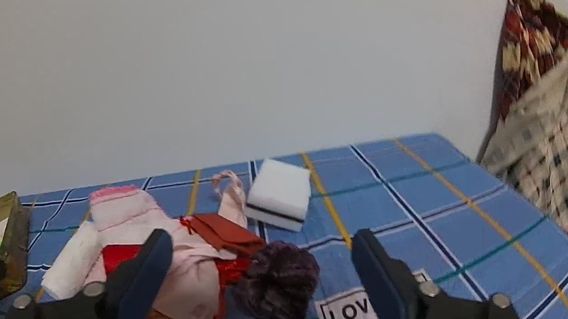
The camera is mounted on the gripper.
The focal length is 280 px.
Suppose a depth sensor read the white sponge block near (279,194) as exactly as far away as the white gauze roll, and the reading for the white gauze roll was accurate. Was the reading for the white sponge block near (279,194) too low or too high?
A. too high B. too low
B
Which side edge of the frame is the white gauze roll farthest from: left or right?
A. left B. right
B
To make the white sponge block near (279,194) as far from the camera as the white gauze roll, which way would the white sponge block near (279,194) need to move, toward the camera or away from the camera?
A. away from the camera B. toward the camera
B
Sorting the white gauze roll and the white sponge block near (279,194) by pixel x in ascending order, which comes first, the white sponge block near (279,194) or the white gauze roll?
A. the white sponge block B. the white gauze roll
B
Suppose the gripper picks items starting from the bottom of the frame and working up. Which of the white gauze roll or the white sponge block near (279,194) does it pick second?
A. the white sponge block B. the white gauze roll
A
